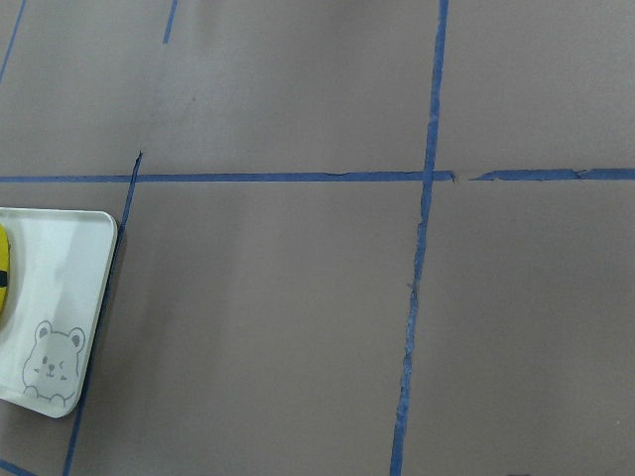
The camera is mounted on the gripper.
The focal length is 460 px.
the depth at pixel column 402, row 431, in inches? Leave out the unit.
15.9
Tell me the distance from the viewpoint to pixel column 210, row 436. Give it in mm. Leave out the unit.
484
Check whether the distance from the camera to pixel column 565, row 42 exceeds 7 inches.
yes
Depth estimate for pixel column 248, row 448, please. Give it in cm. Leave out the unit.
46.2
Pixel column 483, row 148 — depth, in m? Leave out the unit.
0.433
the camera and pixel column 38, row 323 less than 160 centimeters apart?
yes
